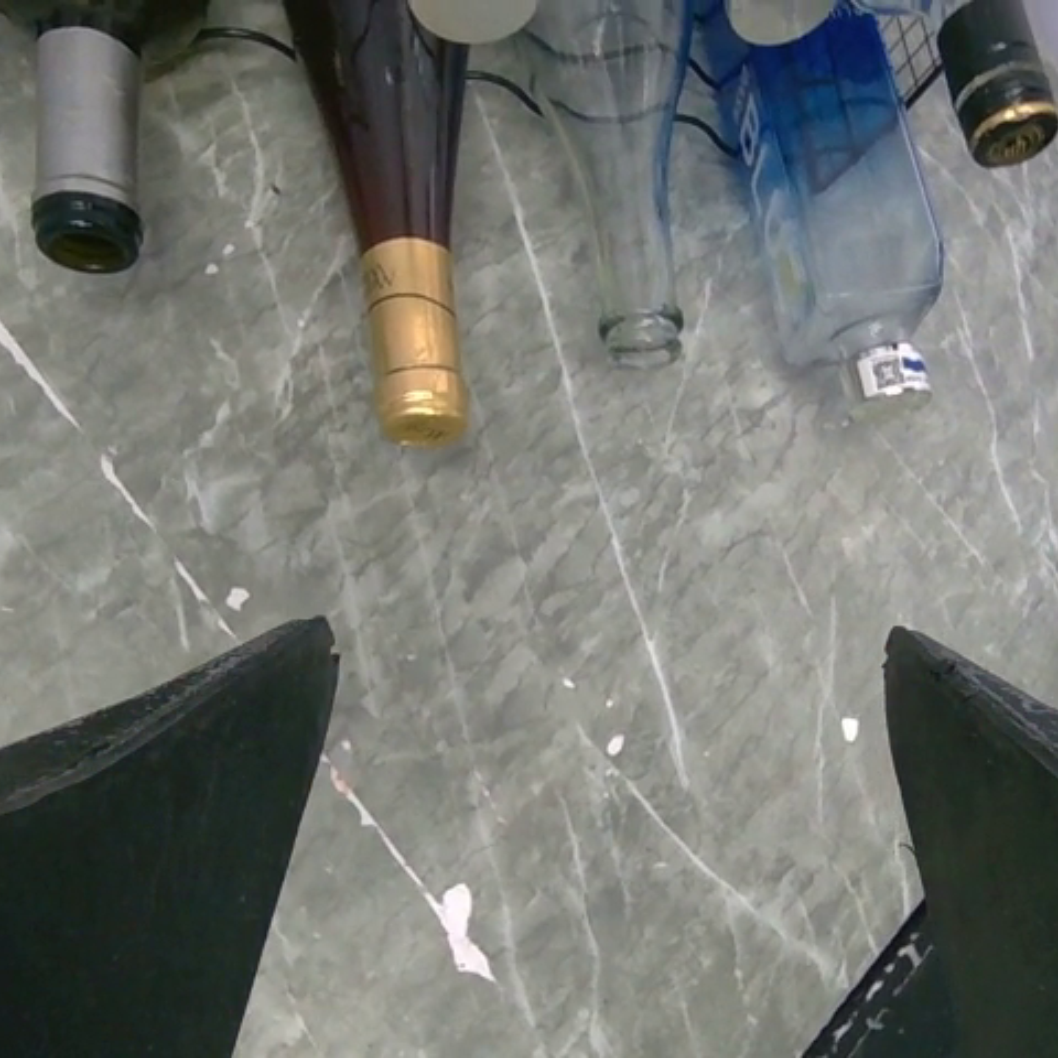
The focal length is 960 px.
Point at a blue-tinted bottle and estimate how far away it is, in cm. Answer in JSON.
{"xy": [814, 115], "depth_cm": 39.5}
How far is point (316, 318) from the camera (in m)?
0.354
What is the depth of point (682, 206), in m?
0.441
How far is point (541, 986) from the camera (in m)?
0.320
